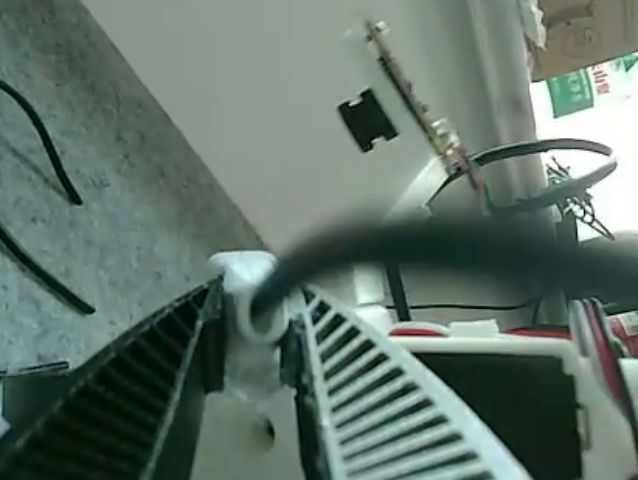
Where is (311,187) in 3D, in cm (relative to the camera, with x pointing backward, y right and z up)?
(-66.2, -0.7, 5.0)

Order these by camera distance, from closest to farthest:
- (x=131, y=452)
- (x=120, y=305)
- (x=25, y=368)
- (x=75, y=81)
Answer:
(x=131, y=452), (x=25, y=368), (x=120, y=305), (x=75, y=81)

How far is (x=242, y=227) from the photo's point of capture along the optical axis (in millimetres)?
640

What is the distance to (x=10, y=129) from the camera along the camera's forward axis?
0.325 m

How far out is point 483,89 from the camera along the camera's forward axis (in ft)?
1.939

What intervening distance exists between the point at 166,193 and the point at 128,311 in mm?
135

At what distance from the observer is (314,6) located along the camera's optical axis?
49.9 centimetres

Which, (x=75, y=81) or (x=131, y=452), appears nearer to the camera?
(x=131, y=452)

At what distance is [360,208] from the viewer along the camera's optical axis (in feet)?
2.312

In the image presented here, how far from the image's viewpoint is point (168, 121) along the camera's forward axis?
1.787ft

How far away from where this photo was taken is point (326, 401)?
98mm

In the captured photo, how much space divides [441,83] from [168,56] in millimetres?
227

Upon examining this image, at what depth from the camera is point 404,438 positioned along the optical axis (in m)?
0.091

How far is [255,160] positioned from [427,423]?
1.761ft

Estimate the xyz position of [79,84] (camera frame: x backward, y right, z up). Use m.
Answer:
(-0.415, -0.146, 0.095)

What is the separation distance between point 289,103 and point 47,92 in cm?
23.5

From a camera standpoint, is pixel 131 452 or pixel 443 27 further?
pixel 443 27

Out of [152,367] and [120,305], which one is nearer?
[152,367]

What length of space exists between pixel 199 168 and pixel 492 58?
246mm

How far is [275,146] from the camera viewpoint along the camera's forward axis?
23.94 inches

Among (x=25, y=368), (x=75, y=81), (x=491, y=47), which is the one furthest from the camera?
(x=491, y=47)

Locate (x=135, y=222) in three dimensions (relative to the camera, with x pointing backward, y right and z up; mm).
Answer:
(-425, -113, 10)

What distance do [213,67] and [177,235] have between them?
0.445 feet
